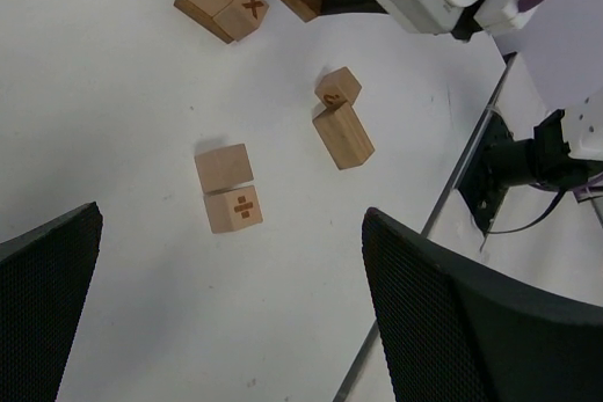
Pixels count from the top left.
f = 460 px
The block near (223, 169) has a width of 0.041 meters.
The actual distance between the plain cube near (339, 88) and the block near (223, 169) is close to 0.168 meters.
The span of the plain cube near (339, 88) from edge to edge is 0.040 meters.
